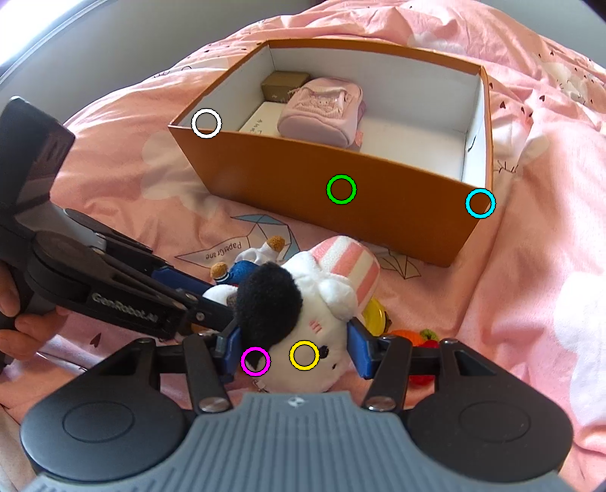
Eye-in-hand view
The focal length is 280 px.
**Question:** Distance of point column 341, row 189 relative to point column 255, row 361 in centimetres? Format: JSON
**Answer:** {"answer_cm": 15.8}

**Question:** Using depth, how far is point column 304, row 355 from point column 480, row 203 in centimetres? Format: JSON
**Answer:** {"answer_cm": 15.1}

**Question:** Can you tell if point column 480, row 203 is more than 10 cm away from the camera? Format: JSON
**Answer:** {"answer": true}

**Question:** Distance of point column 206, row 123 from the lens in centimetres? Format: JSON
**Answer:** {"answer_cm": 29.8}

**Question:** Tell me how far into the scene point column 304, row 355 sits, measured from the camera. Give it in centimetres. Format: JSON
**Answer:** {"answer_cm": 11.2}

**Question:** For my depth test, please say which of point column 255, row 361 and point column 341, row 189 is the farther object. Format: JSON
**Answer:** {"answer": "point column 341, row 189"}

